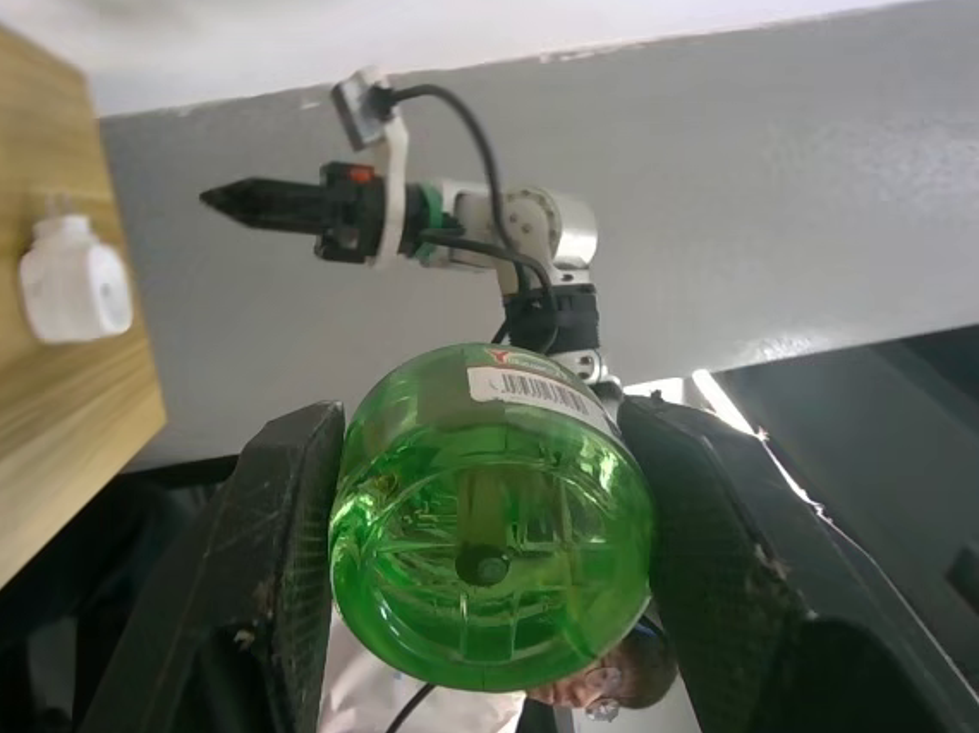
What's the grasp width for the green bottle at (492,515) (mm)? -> 39
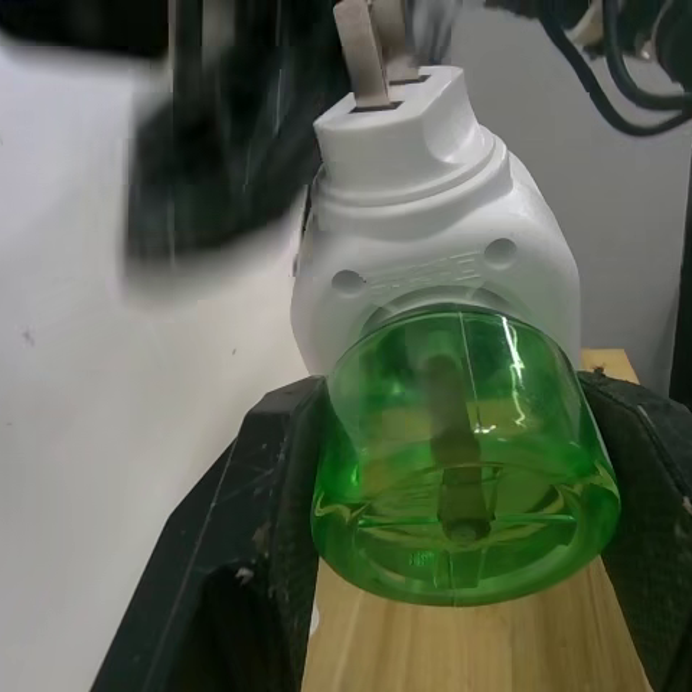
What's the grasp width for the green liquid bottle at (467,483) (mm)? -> 39
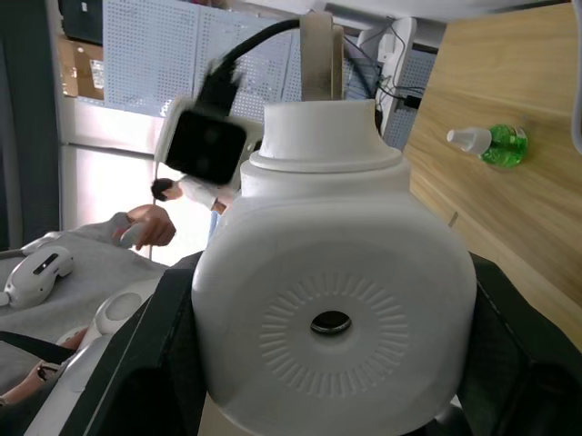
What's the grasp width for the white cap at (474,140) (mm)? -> 26
